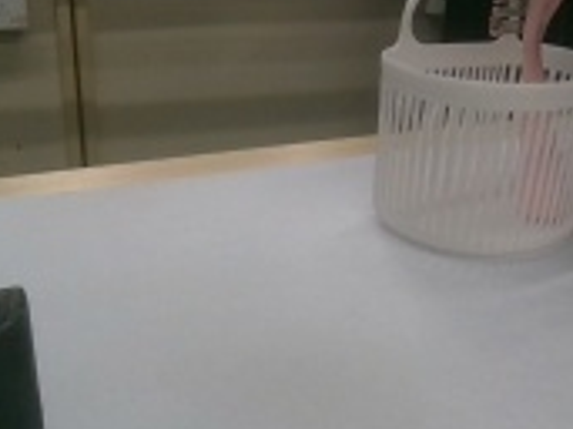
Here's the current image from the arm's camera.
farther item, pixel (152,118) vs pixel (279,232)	Pixel (152,118)
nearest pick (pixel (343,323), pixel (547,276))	Pixel (343,323)
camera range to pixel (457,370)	0.292 m
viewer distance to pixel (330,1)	1.737 m
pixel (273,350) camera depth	0.300 m
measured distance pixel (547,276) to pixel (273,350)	0.160 m
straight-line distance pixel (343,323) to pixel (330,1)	1.519 m
